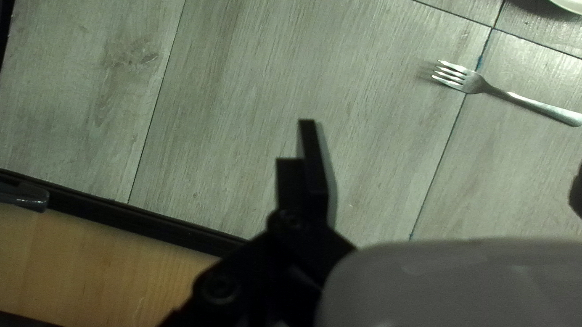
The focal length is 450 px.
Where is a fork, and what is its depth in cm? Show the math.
Position in the image: (526, 99)
Edges: (435, 68), (580, 125)
Size in pixels = √((580 - 435)² + (125 - 68)²) = 156 px
Actual size ≈ 17.3 cm
Distance from the camera = focal length · actual size / size in pixels = 450 · 17.3 / 156 = 49.9 cm
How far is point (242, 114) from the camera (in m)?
0.47
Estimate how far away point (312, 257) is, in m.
0.10
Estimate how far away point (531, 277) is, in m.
0.07
